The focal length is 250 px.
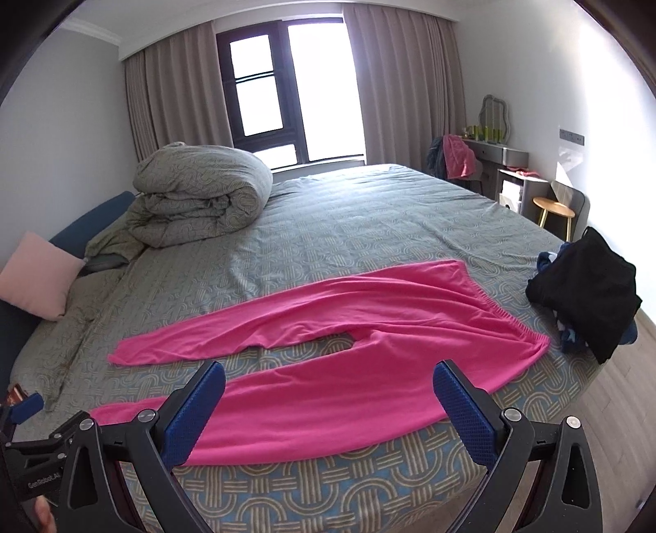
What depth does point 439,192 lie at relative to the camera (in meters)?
0.996

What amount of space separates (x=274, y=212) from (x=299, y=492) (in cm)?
102.5

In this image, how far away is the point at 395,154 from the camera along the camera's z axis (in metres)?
2.386

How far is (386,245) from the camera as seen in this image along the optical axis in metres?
0.668

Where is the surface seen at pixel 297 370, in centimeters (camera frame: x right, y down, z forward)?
(-4.9, 12.3, 35.7)

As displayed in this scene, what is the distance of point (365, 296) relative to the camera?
49.8cm

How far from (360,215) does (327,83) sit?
2.133m

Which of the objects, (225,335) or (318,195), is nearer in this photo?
(225,335)

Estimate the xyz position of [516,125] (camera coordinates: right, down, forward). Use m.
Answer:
(1.828, -1.588, 1.557)

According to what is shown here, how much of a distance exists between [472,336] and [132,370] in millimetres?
675

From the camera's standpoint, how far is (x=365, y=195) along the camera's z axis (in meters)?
1.051

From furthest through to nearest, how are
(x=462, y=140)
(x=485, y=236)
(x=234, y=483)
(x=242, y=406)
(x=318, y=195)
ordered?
(x=462, y=140)
(x=318, y=195)
(x=485, y=236)
(x=242, y=406)
(x=234, y=483)

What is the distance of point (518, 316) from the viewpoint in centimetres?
37.3

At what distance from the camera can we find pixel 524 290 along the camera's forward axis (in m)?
0.423

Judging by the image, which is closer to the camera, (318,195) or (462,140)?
(318,195)

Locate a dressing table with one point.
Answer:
(492,156)

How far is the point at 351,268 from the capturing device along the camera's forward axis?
1.987 feet

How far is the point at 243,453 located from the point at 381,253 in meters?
0.544
